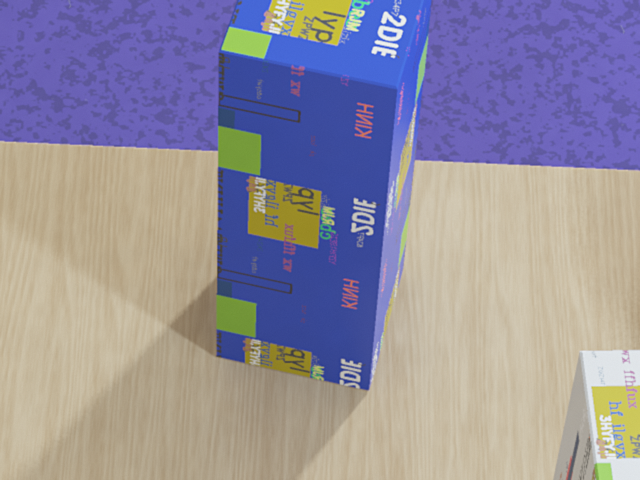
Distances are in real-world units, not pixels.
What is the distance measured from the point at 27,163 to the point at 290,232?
19.2cm

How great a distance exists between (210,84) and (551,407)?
1.083 meters

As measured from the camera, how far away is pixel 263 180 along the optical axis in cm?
99.5

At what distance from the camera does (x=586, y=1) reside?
221.1 centimetres

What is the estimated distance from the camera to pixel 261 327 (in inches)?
42.28

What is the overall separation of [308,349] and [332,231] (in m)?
0.085

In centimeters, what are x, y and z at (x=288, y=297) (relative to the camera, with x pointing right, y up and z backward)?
(-1.3, -2.4, -105.2)

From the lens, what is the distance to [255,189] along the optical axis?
3.283ft

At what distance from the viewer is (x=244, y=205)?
1.010m

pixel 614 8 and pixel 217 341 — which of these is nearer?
pixel 217 341

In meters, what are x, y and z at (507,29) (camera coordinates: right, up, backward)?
(0.162, 0.182, -2.188)

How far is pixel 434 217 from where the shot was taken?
3.778 feet

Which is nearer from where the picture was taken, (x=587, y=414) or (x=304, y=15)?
(x=587, y=414)

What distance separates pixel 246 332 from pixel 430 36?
3.700 feet

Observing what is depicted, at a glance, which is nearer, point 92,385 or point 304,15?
point 304,15

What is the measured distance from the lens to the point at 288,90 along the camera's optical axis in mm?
949

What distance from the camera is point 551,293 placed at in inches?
44.40
